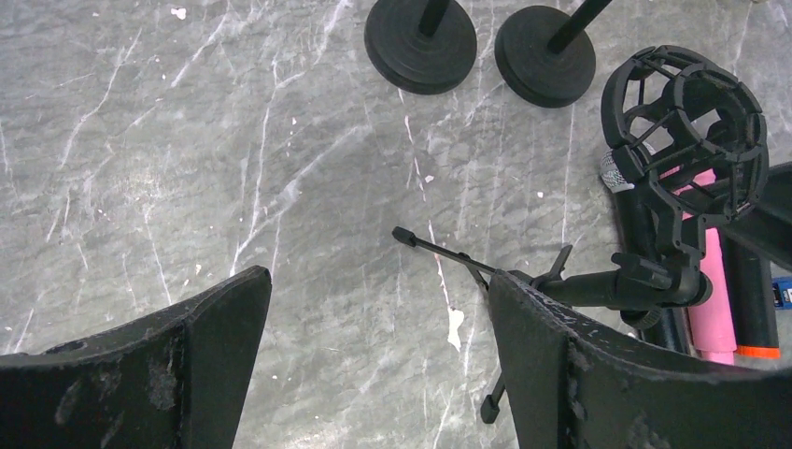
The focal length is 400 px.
[INFO] TCP approach offset of the thin pole located at [570, 32]: 0.298 m.
[INFO] sideways offset of the thin pole located at [570, 32] from fingertips: 0.167 m to the right.
